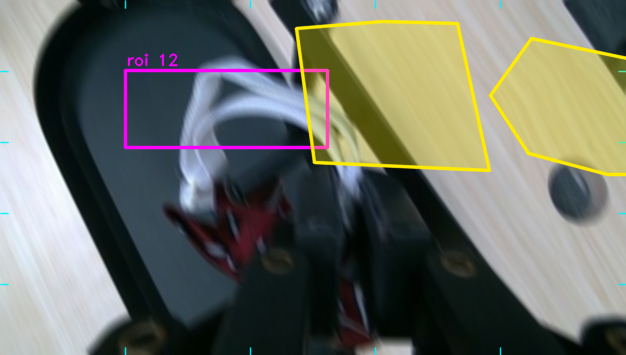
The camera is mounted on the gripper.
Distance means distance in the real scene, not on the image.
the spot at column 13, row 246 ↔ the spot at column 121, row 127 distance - 10.7 centimeters
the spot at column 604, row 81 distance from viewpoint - 33.2 centimeters
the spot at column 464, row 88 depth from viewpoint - 31.7 centimeters
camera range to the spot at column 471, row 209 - 30.3 centimeters
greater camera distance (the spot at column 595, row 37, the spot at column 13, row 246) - the spot at column 595, row 37
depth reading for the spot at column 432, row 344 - 6.7 centimeters
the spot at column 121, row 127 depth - 28.1 centimeters
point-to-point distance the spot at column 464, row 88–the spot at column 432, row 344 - 28.6 centimeters
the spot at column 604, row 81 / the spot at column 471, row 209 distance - 16.4 centimeters
